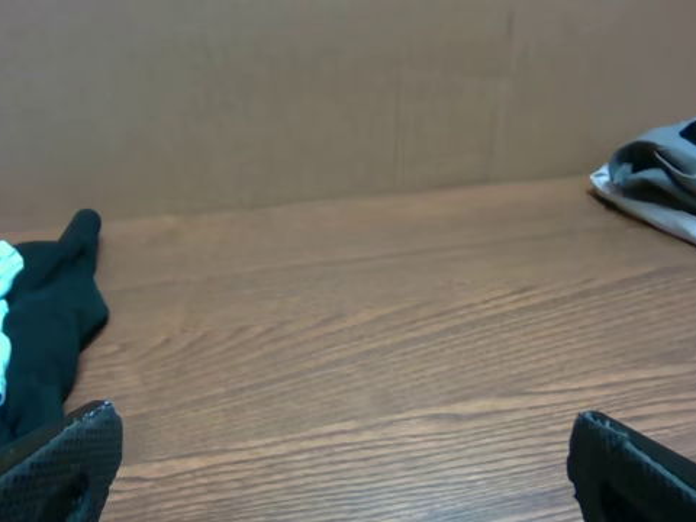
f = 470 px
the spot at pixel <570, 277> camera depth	46.1 cm
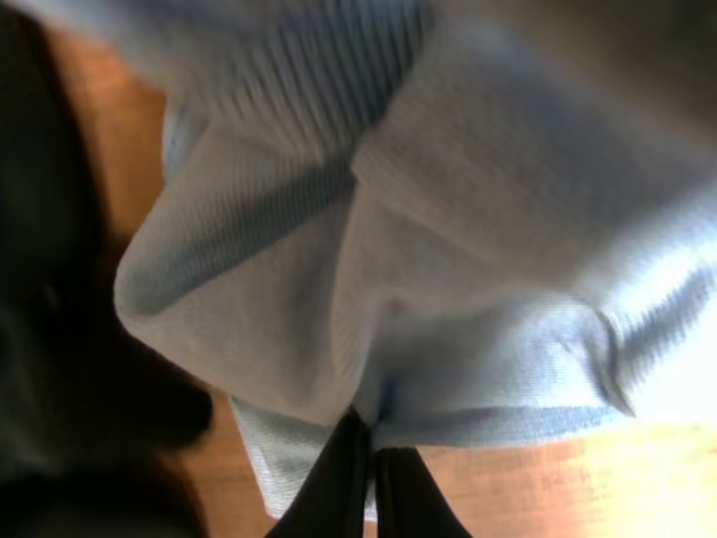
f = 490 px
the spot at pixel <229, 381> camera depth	10.3 cm
